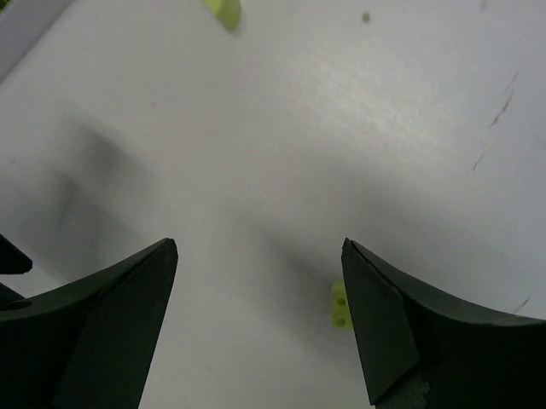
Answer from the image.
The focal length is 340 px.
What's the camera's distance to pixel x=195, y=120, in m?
About 0.282 metres from the camera.

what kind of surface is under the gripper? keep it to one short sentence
it's a smooth, whitish-grey surface with a few dark scuffs and marks.

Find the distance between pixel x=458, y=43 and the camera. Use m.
Depth: 0.215 metres.

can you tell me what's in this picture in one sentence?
two dark gripper fingers reach over a pale, scuffed surface with a couple of small yellow-green pieces on it, one of them partly hidden by the right finger.

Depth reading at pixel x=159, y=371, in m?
It's about 0.340 metres away.

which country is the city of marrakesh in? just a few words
it's in morocco

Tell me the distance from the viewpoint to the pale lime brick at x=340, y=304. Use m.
Its depth is about 0.250 metres.

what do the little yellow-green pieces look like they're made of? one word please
plastic

